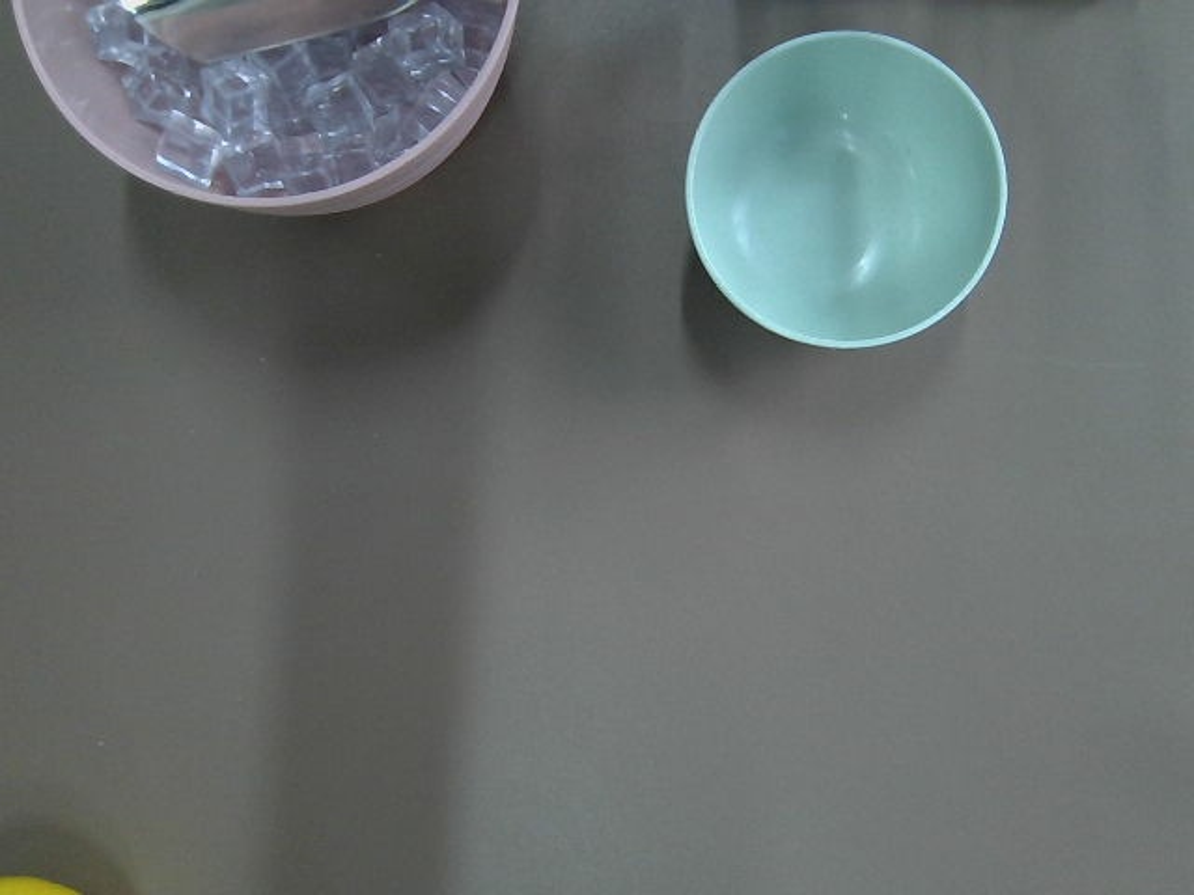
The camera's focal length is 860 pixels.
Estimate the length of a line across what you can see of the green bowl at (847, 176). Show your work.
Physical size ~ 13.5 cm
Edges: (687, 189), (1006, 189)
Size in pixels = 1006 - 687 = 319 px
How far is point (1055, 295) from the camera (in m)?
0.42
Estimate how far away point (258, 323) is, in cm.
42.3
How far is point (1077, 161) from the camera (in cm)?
42.4
